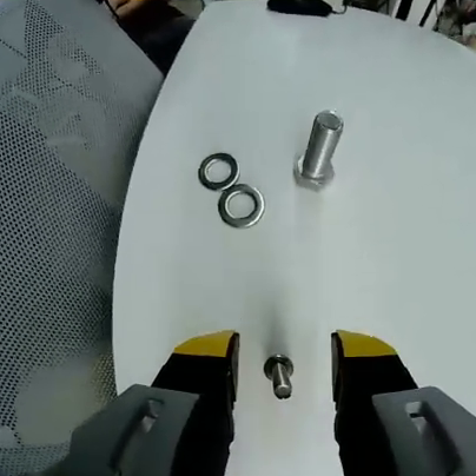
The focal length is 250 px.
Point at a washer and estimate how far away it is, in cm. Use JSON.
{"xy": [242, 189], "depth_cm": 20.1}
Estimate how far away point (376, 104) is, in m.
0.244
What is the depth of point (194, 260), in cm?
18.3
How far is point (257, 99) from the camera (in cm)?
23.7
